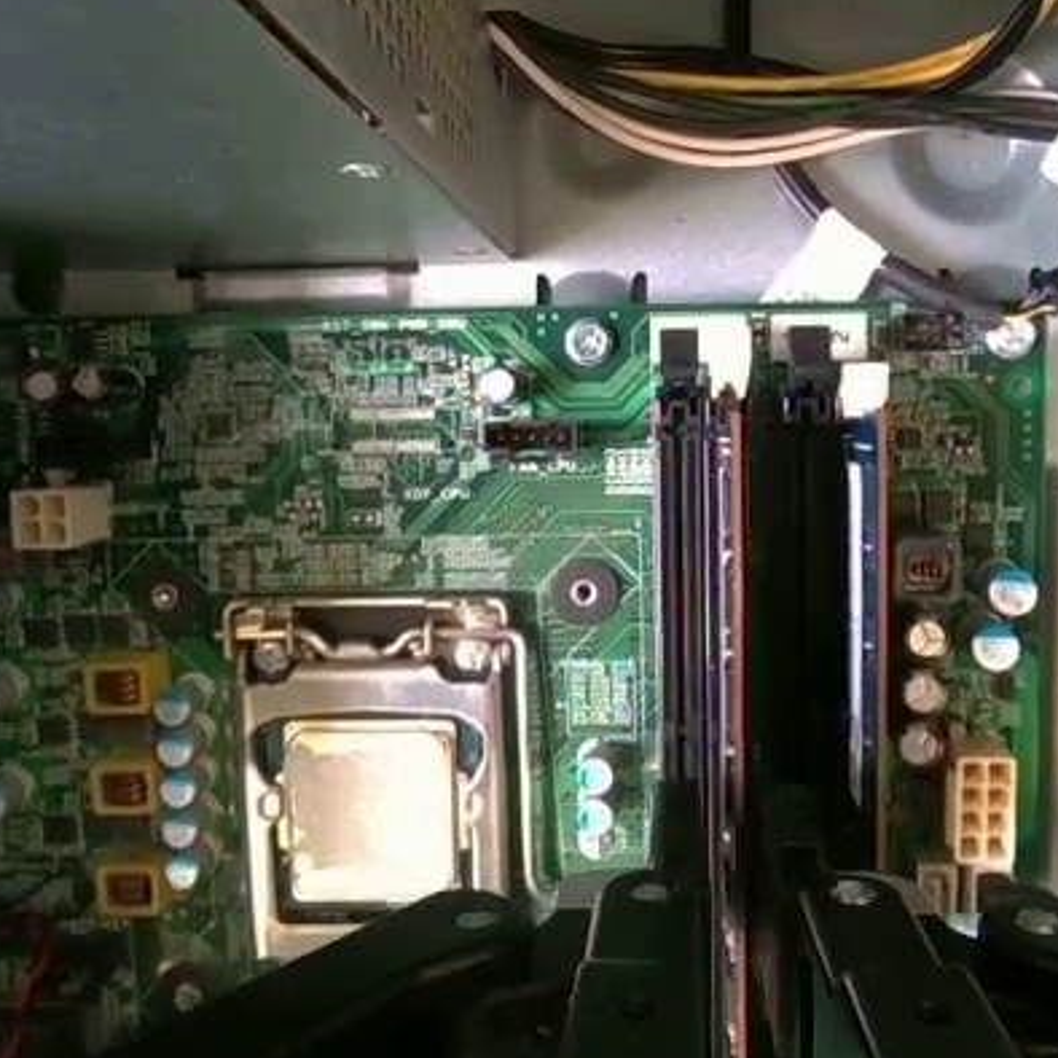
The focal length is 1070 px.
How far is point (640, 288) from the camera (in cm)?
19.0
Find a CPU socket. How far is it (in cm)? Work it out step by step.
Position in the image: (385, 712)
Edge pixels: (244, 782), (525, 755)
Apparent size = sqrt((525 - 244)**2 + (782 - 755)**2) = 282 px
True size ~ 4.9 cm
Distance = focal length * true size / apparent size = 1070 * 4.9 / 282 = 18.6 cm
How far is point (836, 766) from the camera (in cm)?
16.2
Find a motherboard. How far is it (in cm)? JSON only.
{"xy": [218, 637], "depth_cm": 18.5}
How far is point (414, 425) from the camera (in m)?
0.18
